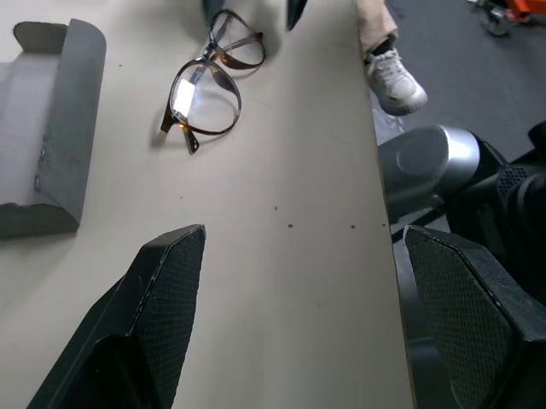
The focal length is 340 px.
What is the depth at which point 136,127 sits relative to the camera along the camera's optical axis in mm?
222

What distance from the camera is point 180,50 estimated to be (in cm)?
26.0

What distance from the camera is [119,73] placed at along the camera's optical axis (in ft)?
0.809

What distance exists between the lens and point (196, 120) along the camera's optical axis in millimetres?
226

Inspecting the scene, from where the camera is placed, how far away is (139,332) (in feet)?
0.198

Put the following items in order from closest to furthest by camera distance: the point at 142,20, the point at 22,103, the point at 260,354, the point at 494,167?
the point at 260,354
the point at 22,103
the point at 142,20
the point at 494,167

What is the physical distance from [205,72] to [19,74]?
0.124 m

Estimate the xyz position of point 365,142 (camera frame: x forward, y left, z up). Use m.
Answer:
(0.222, -0.060, 0.042)

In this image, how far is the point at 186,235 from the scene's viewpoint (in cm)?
9.0

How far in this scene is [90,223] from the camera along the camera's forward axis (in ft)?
0.614

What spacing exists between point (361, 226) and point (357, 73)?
5.09 inches

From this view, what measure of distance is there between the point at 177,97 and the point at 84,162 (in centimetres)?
7.2

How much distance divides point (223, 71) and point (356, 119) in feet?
0.332

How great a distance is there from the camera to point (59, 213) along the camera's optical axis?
0.564ft

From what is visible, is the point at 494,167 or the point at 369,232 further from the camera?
the point at 494,167

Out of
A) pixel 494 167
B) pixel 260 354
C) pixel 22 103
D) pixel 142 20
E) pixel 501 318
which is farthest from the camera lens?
pixel 494 167

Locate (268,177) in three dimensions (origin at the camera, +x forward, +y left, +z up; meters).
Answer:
(0.206, 0.003, 0.018)

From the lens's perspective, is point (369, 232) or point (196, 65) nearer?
point (369, 232)

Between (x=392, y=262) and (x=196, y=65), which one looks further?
(x=196, y=65)

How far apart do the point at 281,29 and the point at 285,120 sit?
0.327ft

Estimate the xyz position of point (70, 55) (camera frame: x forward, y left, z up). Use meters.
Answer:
(0.212, 0.130, 0.097)

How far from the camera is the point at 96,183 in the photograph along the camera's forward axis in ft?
0.658

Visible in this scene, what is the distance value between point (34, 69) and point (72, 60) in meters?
0.039
